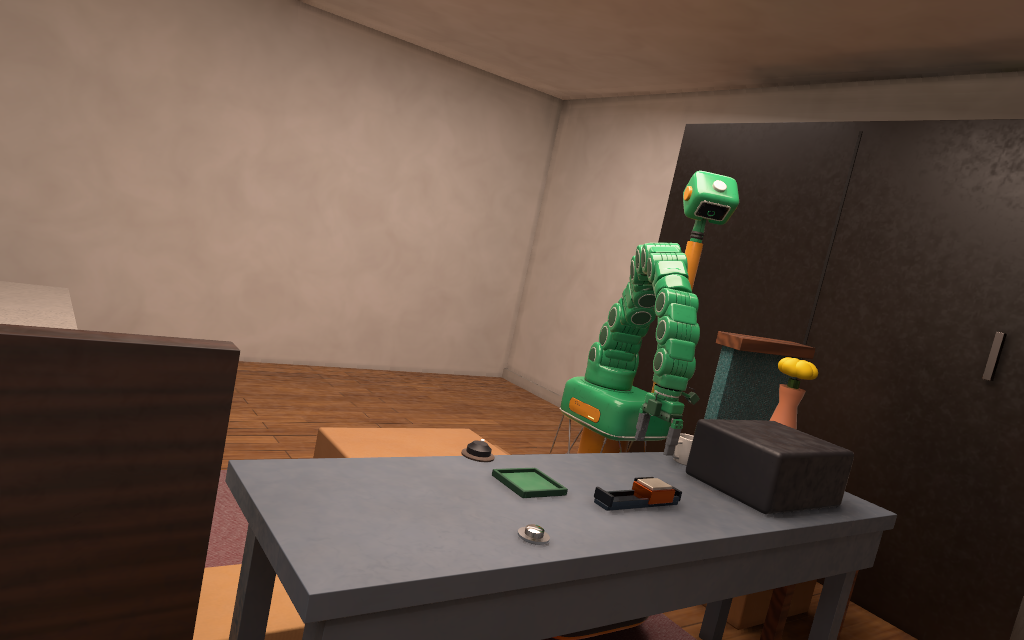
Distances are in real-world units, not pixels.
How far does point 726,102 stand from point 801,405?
2298 mm

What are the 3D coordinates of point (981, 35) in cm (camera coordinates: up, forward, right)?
(124.9, 303.4, 206.1)

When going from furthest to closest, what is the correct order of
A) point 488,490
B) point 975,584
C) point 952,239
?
point 952,239 → point 975,584 → point 488,490

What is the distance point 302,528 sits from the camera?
1274 mm

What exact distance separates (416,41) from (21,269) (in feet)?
10.108

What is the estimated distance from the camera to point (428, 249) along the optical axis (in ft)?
19.005

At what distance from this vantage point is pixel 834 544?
2010 millimetres

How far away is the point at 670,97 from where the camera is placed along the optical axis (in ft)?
16.972

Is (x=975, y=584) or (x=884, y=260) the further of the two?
(x=884, y=260)

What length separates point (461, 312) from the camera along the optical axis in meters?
6.110

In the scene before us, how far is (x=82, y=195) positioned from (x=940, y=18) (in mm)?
4771

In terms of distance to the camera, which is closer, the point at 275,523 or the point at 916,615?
the point at 275,523

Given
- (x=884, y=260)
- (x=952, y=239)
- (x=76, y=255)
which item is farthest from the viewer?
(x=76, y=255)

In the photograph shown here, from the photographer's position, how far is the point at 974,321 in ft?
9.533

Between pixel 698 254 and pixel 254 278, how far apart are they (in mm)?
3727

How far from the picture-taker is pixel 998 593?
2.742 meters

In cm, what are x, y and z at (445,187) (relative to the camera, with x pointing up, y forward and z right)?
(110.3, 575.5, -55.4)

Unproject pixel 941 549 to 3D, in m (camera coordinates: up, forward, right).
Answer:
(-0.970, 2.921, 1.814)

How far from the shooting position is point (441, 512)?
1.472m

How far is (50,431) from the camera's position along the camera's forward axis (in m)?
1.006

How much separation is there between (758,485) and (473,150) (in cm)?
445.8

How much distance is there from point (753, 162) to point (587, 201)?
2.078 metres
